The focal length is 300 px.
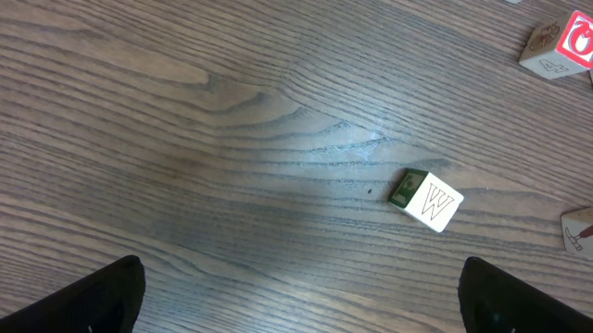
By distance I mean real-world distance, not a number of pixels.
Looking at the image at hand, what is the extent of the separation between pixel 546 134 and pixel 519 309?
223 mm

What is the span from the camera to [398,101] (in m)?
0.220

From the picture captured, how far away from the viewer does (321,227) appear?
8.70 inches

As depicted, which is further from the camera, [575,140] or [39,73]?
[575,140]

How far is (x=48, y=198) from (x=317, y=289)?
7.77 inches

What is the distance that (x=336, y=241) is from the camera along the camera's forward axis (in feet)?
0.731

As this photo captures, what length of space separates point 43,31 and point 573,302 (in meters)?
0.442

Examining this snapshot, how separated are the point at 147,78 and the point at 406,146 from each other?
0.189 meters

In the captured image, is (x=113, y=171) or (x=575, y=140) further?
(x=575, y=140)

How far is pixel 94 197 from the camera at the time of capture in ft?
0.670

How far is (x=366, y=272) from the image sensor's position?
226 millimetres

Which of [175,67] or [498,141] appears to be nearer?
[175,67]

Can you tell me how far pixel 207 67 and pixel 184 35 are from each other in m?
0.026

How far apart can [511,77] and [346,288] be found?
0.204 m

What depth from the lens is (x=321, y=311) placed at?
0.738 ft

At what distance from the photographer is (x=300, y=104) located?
214 mm

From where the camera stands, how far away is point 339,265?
0.224 metres

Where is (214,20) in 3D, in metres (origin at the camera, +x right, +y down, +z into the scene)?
(-0.057, -0.101, 0.205)

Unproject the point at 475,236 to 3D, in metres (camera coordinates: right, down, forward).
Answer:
(0.139, 0.054, 0.233)

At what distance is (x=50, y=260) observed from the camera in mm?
204

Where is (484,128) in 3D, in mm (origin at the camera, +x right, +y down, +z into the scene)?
(142, -30, 228)
